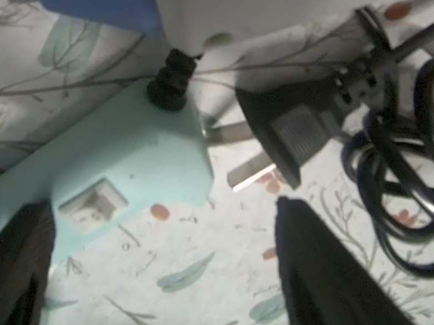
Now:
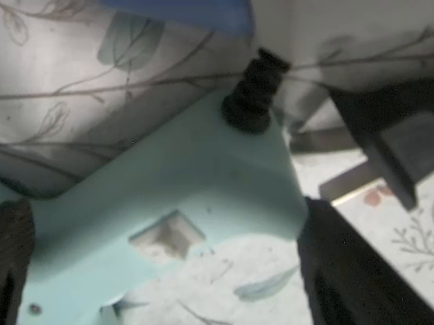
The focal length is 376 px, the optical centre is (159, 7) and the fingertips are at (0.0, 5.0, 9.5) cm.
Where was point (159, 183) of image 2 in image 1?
[87, 156]
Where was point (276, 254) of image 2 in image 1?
[195, 243]
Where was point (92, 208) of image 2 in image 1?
[20, 189]
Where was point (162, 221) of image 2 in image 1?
[89, 189]
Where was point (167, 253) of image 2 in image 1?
[93, 217]
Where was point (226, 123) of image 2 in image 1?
[149, 102]
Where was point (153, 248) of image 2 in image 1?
[81, 214]
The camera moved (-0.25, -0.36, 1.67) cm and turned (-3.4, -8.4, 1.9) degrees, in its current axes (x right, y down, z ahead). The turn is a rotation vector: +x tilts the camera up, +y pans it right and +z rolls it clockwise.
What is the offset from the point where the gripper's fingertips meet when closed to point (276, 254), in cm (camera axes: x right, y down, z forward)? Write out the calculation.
In image 1: (195, 243)
Lens distortion: small
With the camera's turn undone = (195, 243) rotated by (3.4, 8.4, -1.9) degrees = (257, 216)
Parallax in y = 216 - 254 = -38 px
Pixels from centre = 216 - 7 = 209 px
Depth = (focal length * move down - pixels from centre * move ahead) / parallax = (376 * (-0.36) - 209 * 1.67) / (-38) = (-135.36 - 349.03) / (-38) = -484.39 / (-38) = 12.7 cm
Right of the camera ~ 4.0 cm
Down from the camera ~ 7.8 cm
Offset = (right, down, depth) - fingertips = (4.0, 7.8, 12.7) - (0.0, 5.0, 9.5) = (4.0, 2.8, 3.2) cm
Is that point where the fingertips would close? no
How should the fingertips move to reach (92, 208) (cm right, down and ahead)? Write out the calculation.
In image 1: (20, 189)
Lens distortion: small
With the camera's turn undone = (20, 189) rotated by (3.4, 8.4, -1.9) degrees = (88, 159)
Parallax in y = 159 - 208 = -49 px
Pixels from centre = 159 - 7 = 152 px
Depth = (focal length * move down - pixels from centre * move ahead) / parallax = (376 * (-0.36) - 152 * 1.67) / (-49) = (-135.36 - 253.84) / (-49) = -389.2 / (-49) = 7.9 cm
Right of the camera ~ -1.4 cm
Down from the camera ~ 4.0 cm
Offset = (right, down, depth) - fingertips = (-1.4, 4.0, 7.9) - (0.0, 5.0, 9.5) = (-1.4, -1.0, -1.6) cm
Is that point where the fingertips would close? maybe
